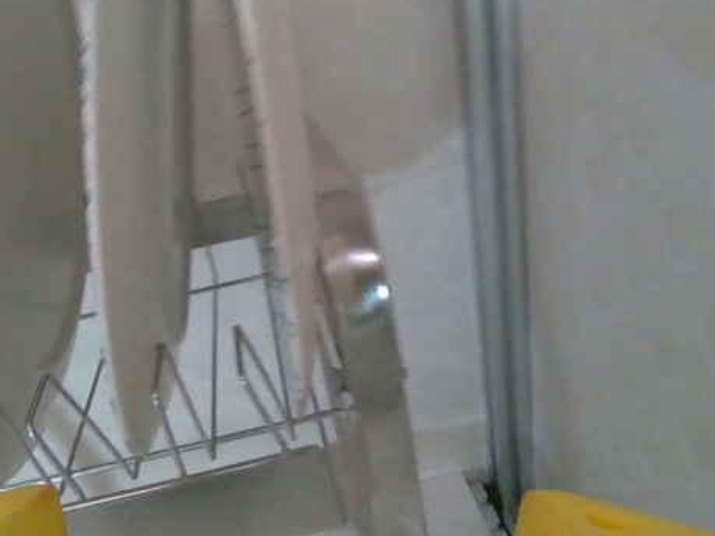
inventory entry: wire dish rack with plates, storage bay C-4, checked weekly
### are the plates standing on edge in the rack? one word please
yes

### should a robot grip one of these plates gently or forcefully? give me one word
gently

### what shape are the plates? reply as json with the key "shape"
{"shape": "round"}

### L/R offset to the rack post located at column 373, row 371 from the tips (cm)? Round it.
Right by 3 centimeters.

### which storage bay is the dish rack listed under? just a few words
storage bay C-4

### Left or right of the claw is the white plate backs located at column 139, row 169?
Left.

